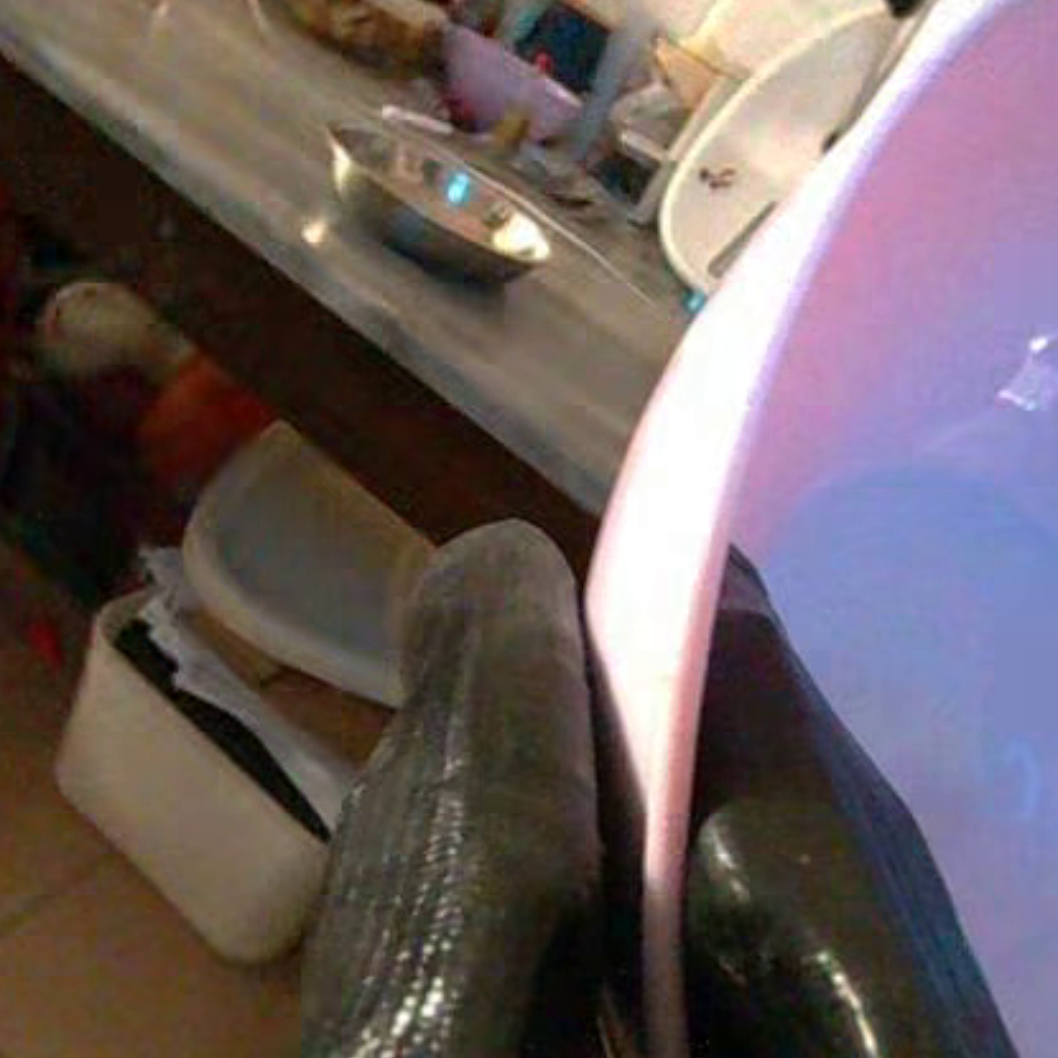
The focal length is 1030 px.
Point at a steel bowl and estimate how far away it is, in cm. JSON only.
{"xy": [421, 228], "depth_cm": 49.9}
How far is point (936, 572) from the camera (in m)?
0.133
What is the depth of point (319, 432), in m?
0.506
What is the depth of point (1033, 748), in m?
0.140
